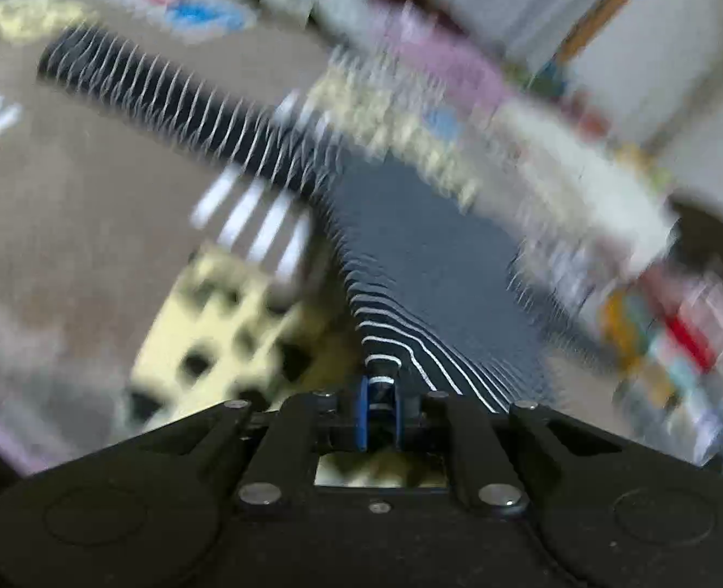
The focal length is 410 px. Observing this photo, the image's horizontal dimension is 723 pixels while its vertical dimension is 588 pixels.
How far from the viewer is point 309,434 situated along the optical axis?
0.085 meters

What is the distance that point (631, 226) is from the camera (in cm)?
98.6

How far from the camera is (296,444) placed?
0.259 ft

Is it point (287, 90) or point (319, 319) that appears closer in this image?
point (319, 319)

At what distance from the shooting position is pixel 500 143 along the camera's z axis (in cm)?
104.5

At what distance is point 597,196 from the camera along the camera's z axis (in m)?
1.033

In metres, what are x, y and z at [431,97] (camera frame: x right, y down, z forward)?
(0.168, -0.484, 0.906)

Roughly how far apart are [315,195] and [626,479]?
12.14 inches

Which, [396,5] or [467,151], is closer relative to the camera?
[467,151]

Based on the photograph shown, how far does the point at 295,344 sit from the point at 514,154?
107.4cm

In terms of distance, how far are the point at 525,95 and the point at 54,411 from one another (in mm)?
1761

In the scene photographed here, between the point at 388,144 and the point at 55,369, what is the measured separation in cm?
47.5

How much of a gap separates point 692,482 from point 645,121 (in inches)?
92.45

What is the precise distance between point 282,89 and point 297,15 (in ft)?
1.276

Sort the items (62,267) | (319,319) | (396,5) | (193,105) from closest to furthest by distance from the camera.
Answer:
1. (62,267)
2. (319,319)
3. (193,105)
4. (396,5)

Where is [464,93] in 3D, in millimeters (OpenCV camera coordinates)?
(367, -727, 1307)

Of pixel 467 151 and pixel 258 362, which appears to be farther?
pixel 467 151

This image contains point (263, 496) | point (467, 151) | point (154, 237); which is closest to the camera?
point (263, 496)

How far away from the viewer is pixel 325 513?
0.191ft

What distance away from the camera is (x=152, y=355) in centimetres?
18.0

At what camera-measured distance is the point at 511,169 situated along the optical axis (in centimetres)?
90.5

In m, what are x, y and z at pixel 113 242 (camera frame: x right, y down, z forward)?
(-0.141, -0.028, 0.198)

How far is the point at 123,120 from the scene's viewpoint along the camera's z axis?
0.251m
